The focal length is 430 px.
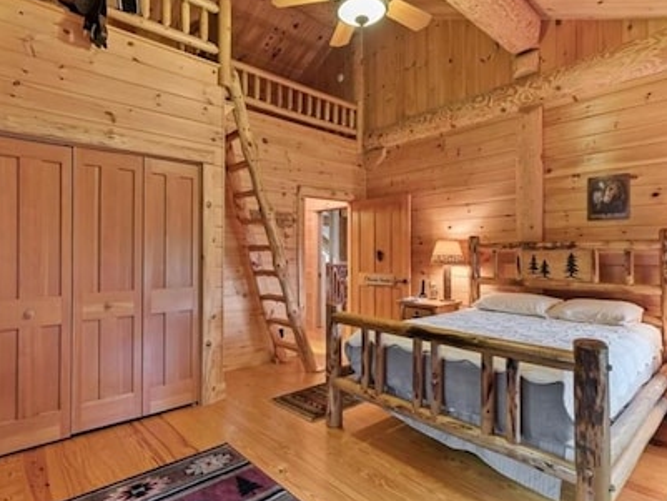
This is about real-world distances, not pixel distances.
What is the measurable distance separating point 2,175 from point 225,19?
87.5 inches

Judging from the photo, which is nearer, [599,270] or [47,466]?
[47,466]

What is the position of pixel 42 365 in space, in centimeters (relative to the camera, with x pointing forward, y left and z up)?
(282, 194, -76)

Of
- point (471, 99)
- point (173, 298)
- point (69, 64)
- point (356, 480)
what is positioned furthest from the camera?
point (471, 99)

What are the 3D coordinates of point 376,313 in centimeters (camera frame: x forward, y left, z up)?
(536, -54, -79)

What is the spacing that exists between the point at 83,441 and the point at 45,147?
79.0 inches

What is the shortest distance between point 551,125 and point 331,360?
303cm

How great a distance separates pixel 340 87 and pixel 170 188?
3503 mm

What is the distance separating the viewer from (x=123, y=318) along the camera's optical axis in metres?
3.17

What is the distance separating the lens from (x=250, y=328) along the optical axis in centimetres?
471

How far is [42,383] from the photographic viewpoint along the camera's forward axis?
282 centimetres

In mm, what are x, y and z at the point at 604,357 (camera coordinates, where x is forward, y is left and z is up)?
(1710, -1080, -424)

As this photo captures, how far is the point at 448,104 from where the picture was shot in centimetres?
482

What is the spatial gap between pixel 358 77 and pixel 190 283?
379 cm

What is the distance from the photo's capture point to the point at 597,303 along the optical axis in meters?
3.30

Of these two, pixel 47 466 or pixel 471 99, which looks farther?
pixel 471 99

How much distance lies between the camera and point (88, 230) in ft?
9.83

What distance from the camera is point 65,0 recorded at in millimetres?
2909

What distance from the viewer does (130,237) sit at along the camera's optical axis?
10.5 feet

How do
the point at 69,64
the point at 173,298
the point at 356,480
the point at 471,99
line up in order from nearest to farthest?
the point at 356,480
the point at 69,64
the point at 173,298
the point at 471,99

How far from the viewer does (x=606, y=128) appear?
3.69 m

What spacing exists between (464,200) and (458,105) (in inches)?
41.1
